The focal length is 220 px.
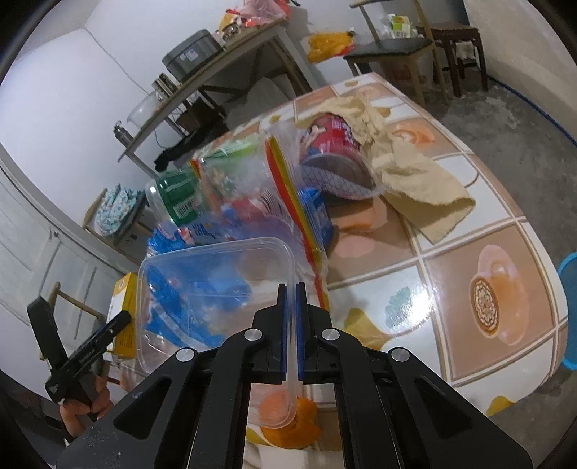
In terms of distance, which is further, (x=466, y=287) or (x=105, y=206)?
(x=105, y=206)

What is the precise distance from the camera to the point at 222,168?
0.17 m

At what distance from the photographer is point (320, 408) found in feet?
0.42

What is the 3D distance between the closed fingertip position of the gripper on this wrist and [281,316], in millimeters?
40

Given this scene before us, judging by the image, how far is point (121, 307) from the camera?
215 millimetres

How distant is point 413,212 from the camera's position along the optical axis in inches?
6.68

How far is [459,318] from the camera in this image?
4.45 inches

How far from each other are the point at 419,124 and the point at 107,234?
1.73 meters

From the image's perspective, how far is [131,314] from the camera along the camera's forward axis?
0.725ft

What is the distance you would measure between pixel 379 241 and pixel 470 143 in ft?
3.19

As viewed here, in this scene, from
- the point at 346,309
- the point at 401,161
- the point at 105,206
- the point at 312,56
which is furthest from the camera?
the point at 312,56

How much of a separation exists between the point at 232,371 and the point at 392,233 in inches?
6.41

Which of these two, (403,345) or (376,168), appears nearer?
(403,345)

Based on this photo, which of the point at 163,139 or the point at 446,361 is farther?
the point at 163,139

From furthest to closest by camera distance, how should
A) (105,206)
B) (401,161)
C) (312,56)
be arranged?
1. (312,56)
2. (105,206)
3. (401,161)

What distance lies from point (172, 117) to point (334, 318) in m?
2.01

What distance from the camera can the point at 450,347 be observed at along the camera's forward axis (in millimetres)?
106

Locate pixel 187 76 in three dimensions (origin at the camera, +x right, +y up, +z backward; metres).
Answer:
(-0.501, 0.756, -0.754)

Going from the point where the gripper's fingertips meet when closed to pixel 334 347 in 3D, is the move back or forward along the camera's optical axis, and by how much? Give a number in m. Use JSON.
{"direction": "back", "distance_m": 0.058}

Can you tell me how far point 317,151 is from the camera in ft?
0.60

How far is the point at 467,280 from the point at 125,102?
2.72 metres

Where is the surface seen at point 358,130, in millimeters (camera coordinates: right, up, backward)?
(69, 114, -212)

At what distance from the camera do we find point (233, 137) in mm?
557

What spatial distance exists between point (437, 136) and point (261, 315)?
0.874 ft

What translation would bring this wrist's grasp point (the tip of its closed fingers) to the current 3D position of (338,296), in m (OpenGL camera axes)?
(0.034, -0.010, -0.043)

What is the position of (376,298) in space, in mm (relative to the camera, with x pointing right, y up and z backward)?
(62, -46, -155)

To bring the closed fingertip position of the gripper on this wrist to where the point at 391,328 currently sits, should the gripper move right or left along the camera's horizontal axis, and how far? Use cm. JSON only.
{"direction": "right", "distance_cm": 6.7}
